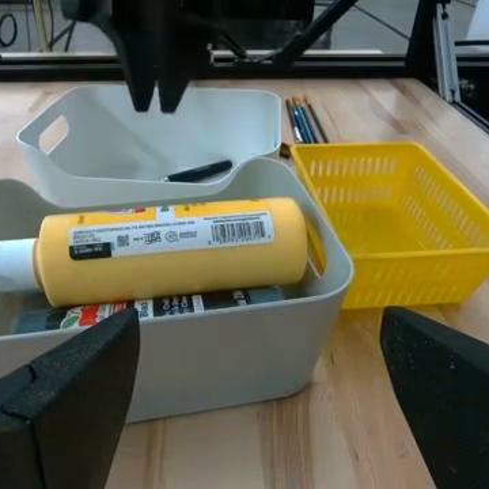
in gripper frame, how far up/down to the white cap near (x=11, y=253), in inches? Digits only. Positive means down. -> +0.9
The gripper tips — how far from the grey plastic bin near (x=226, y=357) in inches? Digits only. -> 4.0
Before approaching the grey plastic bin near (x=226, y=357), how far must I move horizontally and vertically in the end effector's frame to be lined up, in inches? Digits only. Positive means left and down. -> +0.3, +2.4
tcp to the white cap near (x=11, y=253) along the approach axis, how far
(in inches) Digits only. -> 4.5
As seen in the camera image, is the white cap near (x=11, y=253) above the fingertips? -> yes
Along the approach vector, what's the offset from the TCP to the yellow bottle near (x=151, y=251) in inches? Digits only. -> 4.4
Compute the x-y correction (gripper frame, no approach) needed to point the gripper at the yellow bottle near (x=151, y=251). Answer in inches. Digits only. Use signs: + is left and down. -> +1.8, +0.8
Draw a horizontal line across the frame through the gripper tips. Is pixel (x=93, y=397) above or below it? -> below
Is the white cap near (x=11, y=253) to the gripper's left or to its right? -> left
